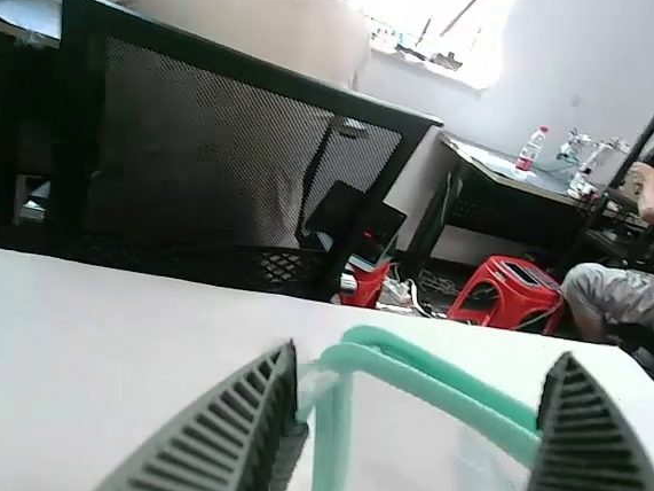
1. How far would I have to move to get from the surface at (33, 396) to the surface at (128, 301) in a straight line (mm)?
139 mm
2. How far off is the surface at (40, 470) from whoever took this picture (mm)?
309 mm
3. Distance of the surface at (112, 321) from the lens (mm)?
453 mm
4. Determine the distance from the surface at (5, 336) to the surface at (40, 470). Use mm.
141 mm
